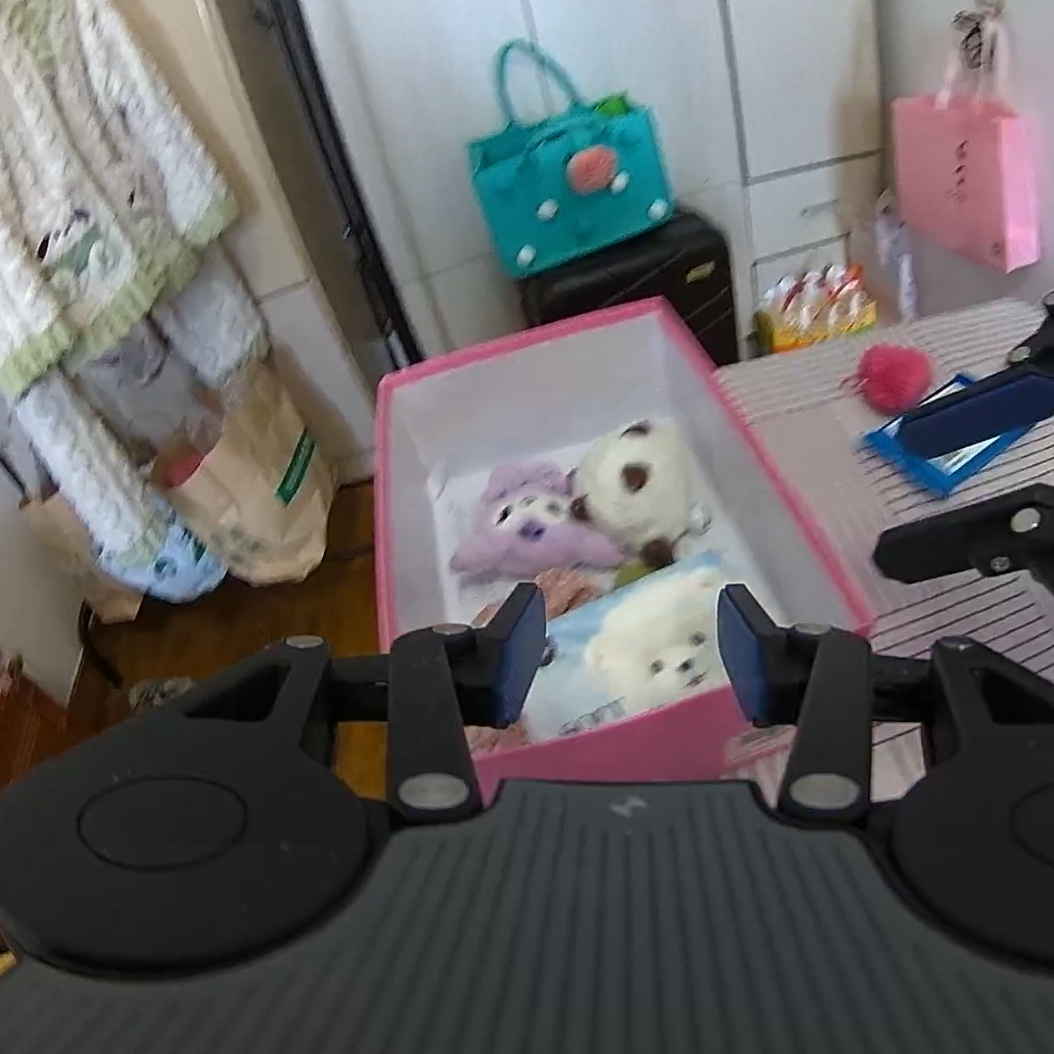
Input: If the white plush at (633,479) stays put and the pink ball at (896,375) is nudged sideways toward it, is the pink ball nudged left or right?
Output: Left
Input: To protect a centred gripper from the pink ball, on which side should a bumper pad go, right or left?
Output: Right
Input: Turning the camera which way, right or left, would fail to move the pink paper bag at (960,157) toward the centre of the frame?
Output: Left
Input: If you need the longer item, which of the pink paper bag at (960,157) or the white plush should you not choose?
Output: The white plush
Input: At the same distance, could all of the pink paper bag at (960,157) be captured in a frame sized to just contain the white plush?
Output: No
